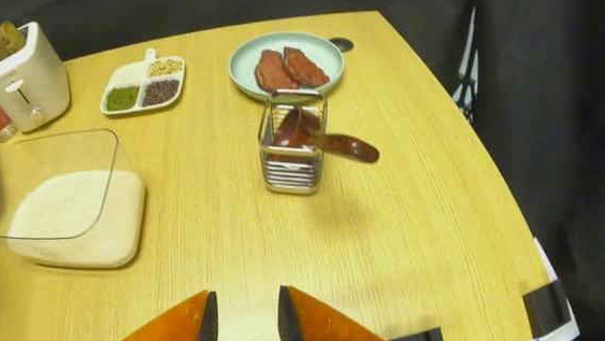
Give the 3D distance separating pixel (221, 22) and pixel (143, 295).
approx. 69.9 centimeters
What's the distance from my viewpoint to pixel (44, 249)?
approx. 28.1 centimeters
Calculate the distance from pixel (52, 272) to pixel (19, 115).
approx. 34.1 centimeters
How far into the scene is pixel (143, 295), counting from the camera?
approx. 33.4 centimeters
Please tell me whether pixel (221, 22) or pixel (190, 87) is farther from the camera.
pixel (221, 22)
Distance of pixel (19, 115) from the lens?
approx. 45.1 centimeters
Depth estimate for pixel (52, 272), please.
approx. 33.9 centimeters
